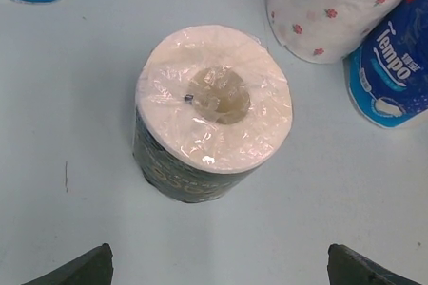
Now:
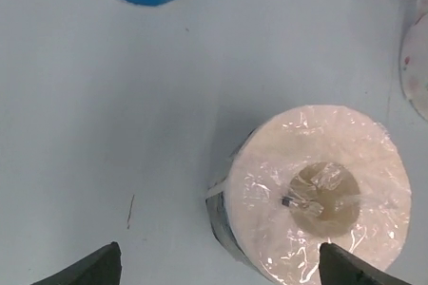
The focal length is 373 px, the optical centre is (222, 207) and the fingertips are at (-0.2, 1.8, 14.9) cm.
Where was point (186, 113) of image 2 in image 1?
[99, 83]
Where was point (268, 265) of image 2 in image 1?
[188, 151]
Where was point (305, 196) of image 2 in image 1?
[203, 93]
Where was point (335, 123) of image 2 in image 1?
[213, 37]
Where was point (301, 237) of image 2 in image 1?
[207, 124]
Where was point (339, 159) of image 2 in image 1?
[223, 63]
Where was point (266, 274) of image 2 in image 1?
[189, 161]
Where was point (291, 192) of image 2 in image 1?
[190, 91]
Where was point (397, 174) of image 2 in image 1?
[272, 68]
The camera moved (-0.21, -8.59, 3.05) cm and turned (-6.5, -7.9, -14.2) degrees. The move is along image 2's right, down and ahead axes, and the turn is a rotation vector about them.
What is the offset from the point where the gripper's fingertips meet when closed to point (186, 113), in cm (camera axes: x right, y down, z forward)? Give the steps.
Same point in image 1: (99, 83)
Lens distortion: small
With the camera's turn undone = (99, 83) rotated by (6.5, 7.9, 14.2) degrees = (188, 18)
Parallax in y = 18 − 113 = -95 px
Pixels from centre = 18 − 207 = -189 px
Depth = (focal length × move down − pixels from centre × move ahead) / parallax = (373 × (-8.59) − (-189) × 3.05) / (-95) = (-3204.07 − (-576.45)) / (-95) = -2627.62 / (-95) = 27.7 cm
Right of the camera = (x − centre x) × depth / focal length = (186 − 222) × 27.7 / 373 = -2.7 cm
Down from the camera = (y − centre y) × depth / focal length = (113 − 207) × 27.7 / 373 = -7.0 cm
Offset = (right, down, depth) − fingertips = (-2.7, -7.0, 27.7) − (-0.2, 1.8, 14.9) = (-2.5, -8.8, 12.8) cm
Would the fingertips close on that exact spot? no
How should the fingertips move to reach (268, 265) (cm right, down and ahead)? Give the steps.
Same point in image 1: (188, 151)
Lens distortion: small
With the camera's turn undone = (188, 151) rotated by (6.5, 7.9, 14.2) degrees = (259, 107)
Parallax in y = 107 − 265 = -158 px
Pixels from centre = 107 − 207 = -100 px
Depth = (focal length × move down − pixels from centre × move ahead) / parallax = (373 × (-8.59) − (-100) × 3.05) / (-158) = (-3204.07 − (-305)) / (-158) = -2899.07 / (-158) = 18.3 cm
Right of the camera = (x − centre x) × depth / focal length = (268 − 222) × 18.3 / 373 = 2.3 cm
Down from the camera = (y − centre y) × depth / focal length = (265 − 207) × 18.3 / 373 = 2.8 cm
Offset = (right, down, depth) − fingertips = (2.3, 2.8, 18.3) − (-0.2, 1.8, 14.9) = (2.5, 1.0, 3.4) cm
Would the fingertips close on that exact spot? no
